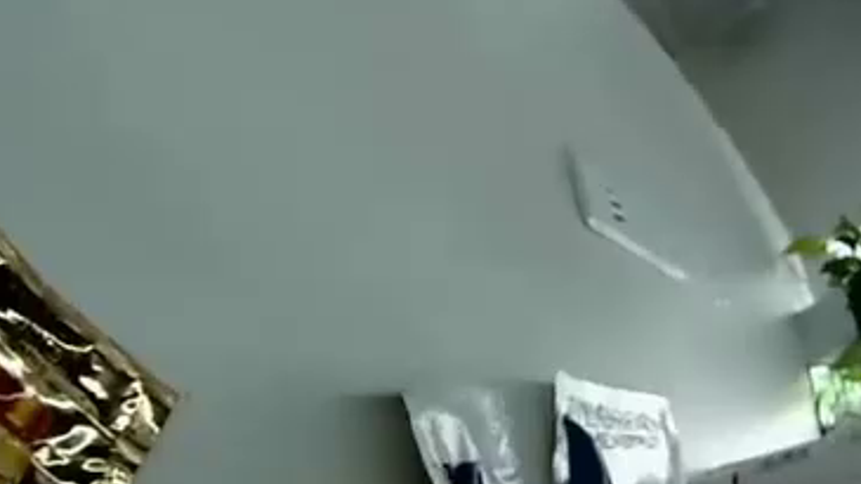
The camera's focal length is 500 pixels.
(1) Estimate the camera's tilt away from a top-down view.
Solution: 50 deg.
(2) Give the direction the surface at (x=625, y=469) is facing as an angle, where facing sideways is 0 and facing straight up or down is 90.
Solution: 89 deg.
